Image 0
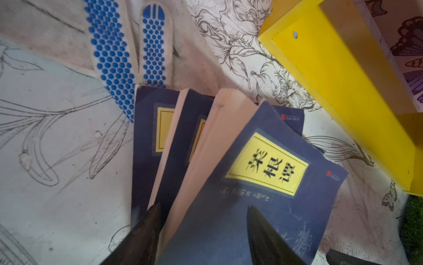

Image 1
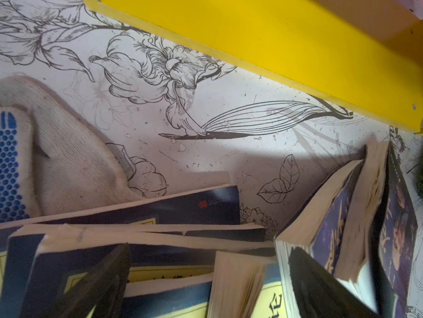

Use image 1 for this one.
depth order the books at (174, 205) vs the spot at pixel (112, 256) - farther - The books at (174, 205)
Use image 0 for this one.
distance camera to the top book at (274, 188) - 121 mm
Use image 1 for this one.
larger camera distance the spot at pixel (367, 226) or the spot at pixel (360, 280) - The spot at pixel (367, 226)
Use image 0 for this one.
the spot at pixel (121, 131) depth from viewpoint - 117 mm
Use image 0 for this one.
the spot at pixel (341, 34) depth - 242 mm
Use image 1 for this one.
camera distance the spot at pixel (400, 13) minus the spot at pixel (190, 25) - 135 mm
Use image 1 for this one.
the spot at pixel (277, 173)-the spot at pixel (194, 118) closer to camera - The spot at pixel (194, 118)
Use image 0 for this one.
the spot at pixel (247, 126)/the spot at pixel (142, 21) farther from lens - The spot at pixel (142, 21)
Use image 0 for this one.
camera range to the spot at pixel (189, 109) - 98 mm
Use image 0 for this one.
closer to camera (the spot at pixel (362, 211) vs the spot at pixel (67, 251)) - The spot at pixel (67, 251)
